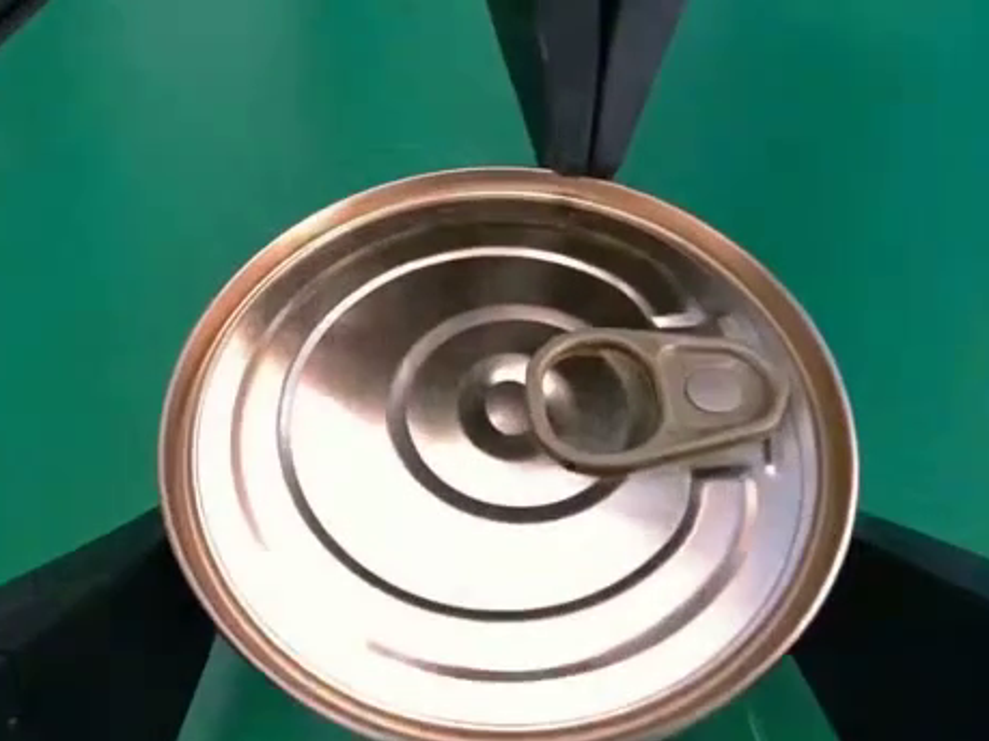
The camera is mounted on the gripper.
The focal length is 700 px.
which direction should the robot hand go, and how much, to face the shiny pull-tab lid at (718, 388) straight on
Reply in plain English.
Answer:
Depth aside, aligning with the shiny pull-tab lid at (718, 388) needs a move of 2.5 centimetres right and 2.6 centimetres up.
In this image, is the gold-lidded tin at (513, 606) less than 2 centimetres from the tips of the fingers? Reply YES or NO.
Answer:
NO
